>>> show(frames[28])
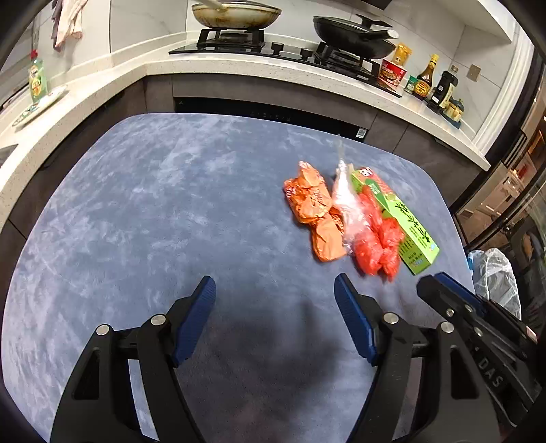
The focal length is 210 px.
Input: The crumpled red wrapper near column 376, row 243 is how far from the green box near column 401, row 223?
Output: ~5.4 cm.
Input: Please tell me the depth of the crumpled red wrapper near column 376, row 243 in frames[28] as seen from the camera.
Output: ~18.2 cm.
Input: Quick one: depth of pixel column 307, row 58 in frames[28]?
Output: ~50.0 cm.
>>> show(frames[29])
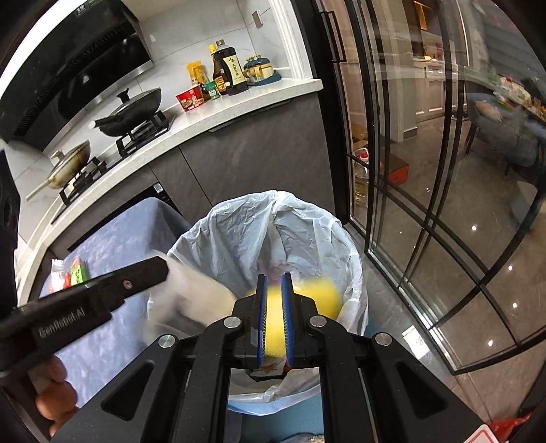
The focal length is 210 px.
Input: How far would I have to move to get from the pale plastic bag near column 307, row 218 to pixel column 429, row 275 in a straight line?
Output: ~65.6 cm.
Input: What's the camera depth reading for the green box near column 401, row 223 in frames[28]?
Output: ~20.5 cm.
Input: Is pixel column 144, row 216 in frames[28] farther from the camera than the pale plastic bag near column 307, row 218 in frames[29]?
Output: No.
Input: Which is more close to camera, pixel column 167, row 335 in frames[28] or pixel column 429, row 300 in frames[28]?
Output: Pixel column 167, row 335 in frames[28].
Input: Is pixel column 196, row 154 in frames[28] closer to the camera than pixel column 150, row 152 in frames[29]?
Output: Yes.
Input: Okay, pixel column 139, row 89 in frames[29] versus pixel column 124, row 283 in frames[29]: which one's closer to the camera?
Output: Pixel column 124, row 283 in frames[29].
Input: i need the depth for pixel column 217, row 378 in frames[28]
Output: ~12.1 cm.
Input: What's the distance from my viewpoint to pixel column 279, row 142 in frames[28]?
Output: ~30.6 cm.
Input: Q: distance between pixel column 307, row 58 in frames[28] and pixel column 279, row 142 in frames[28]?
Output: ~43.8 cm.
